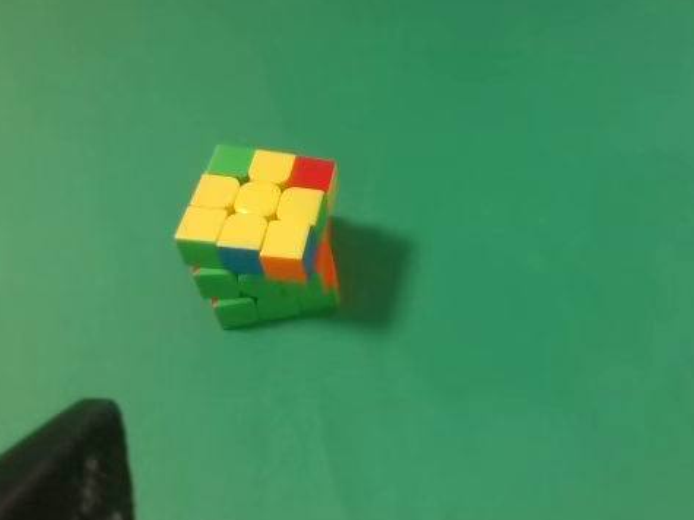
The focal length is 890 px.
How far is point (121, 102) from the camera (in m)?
0.506
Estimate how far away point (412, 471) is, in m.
0.375
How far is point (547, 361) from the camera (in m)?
0.407
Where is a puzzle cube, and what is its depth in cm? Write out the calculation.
Pixel: (253, 231)
Edge pixels: (254, 150), (259, 322)
Size in the image = sqrt((259 - 254)^2 + (322 - 150)^2) = 172 px
Physical size: about 7.9 cm
Depth = focal length * physical size / size in the image = 890 * 7.9 / 172 = 40.9 cm
